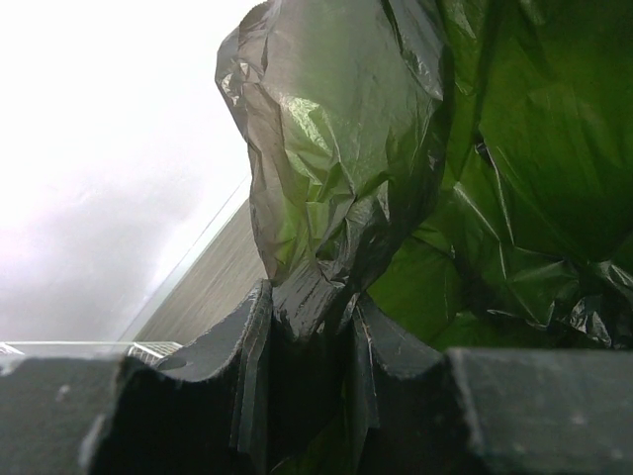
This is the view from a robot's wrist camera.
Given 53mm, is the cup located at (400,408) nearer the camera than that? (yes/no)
No cup in view, so I can't say.
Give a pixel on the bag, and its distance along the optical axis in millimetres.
(326,148), 106mm
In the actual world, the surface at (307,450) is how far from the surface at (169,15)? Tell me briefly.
Roughly 429mm in a straight line.
